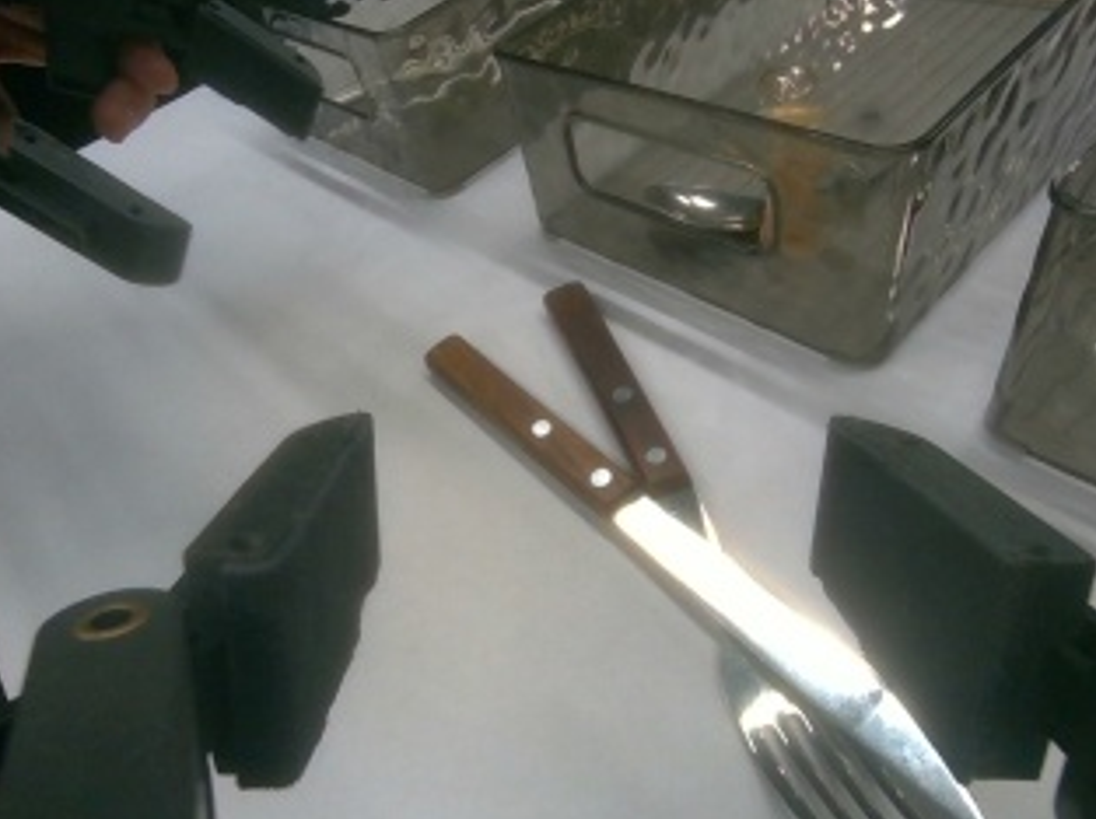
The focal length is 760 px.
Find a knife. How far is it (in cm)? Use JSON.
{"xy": [803, 659], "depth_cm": 17.5}
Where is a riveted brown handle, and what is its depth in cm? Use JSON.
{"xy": [498, 400], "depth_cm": 24.5}
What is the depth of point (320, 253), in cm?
34.3
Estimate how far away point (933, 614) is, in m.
0.077
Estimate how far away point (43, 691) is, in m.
0.056
